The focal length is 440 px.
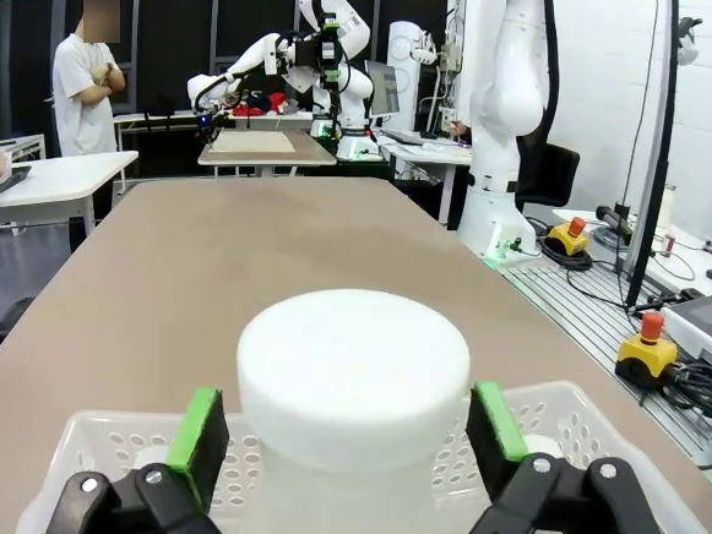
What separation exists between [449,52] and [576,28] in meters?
1.870

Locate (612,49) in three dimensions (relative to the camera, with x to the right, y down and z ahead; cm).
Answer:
(189.3, -160.7, 261.1)

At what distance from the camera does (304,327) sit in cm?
10.3

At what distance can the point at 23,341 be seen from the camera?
0.340 meters

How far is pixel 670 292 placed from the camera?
32.66 inches

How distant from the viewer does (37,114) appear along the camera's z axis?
3.736 m

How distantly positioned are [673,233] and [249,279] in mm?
1429

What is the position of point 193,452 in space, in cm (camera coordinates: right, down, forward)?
(-4.2, 4.8, 10.2)

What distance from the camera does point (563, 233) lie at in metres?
1.021

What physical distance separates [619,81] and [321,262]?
3.132 meters

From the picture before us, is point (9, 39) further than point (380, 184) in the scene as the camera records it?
Yes

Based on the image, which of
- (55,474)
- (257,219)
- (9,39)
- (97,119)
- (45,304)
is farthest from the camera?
(9,39)

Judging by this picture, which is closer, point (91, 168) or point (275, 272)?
point (275, 272)

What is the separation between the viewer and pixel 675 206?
227.0cm

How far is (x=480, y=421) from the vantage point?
12.4 cm

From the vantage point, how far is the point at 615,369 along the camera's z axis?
0.603m

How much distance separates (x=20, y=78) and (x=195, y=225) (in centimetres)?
481.1

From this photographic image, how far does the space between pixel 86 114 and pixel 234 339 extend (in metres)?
2.279

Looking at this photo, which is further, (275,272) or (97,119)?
(97,119)

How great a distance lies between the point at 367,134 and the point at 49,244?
105.22 inches

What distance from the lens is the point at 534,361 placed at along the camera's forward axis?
390 mm

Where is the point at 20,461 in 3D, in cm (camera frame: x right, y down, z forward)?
(-22.5, 13.0, 21.5)

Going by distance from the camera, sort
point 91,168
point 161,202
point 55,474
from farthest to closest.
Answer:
point 91,168
point 161,202
point 55,474
